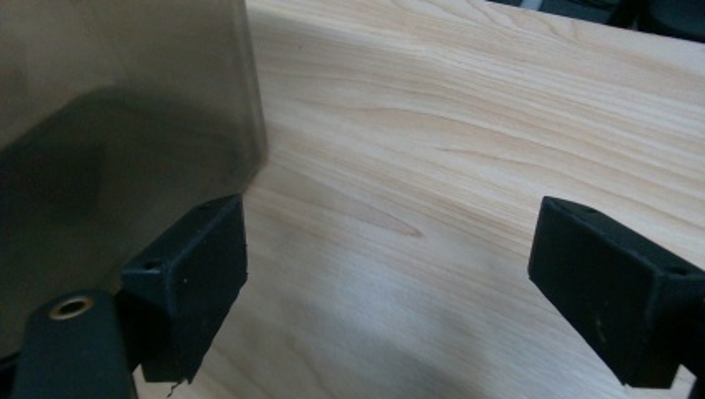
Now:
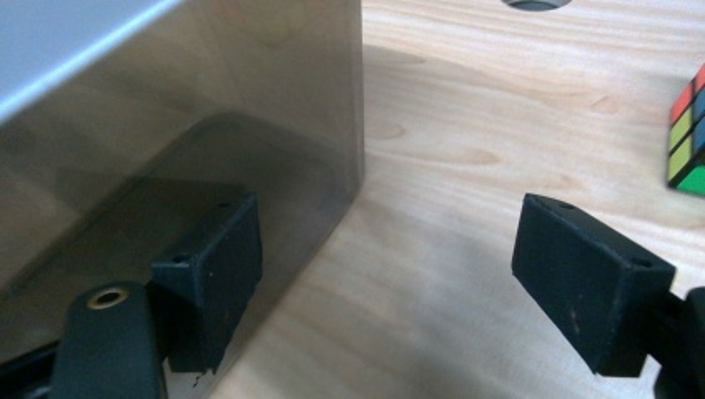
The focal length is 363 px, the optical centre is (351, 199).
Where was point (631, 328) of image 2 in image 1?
on the gripper
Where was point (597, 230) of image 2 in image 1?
on the gripper
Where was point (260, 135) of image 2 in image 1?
moved
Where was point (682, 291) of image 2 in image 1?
out of view
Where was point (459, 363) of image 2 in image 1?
out of view
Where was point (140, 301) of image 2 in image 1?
on the gripper
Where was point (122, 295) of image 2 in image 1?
on the gripper
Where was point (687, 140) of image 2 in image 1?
out of view
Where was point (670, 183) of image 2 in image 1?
out of view
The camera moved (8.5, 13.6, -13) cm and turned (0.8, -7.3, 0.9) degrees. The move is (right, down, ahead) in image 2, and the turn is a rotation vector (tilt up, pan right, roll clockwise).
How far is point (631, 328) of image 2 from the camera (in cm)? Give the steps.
Same point in image 1: it moves with the camera, so can't triangulate
Estimated depth ~ 6.7 cm
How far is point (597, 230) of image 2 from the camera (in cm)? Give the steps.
Same point in image 1: it moves with the camera, so can't triangulate
Estimated depth ~ 7.7 cm
